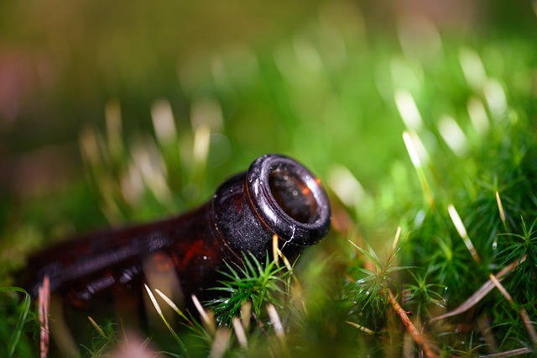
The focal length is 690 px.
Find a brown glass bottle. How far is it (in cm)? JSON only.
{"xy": [191, 238], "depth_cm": 18.7}
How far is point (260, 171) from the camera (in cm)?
17.7
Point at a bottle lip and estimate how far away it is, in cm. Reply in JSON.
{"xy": [276, 209], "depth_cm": 17.4}
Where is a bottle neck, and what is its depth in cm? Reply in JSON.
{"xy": [272, 207], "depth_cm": 17.4}
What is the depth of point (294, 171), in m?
0.188
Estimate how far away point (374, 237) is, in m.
0.226
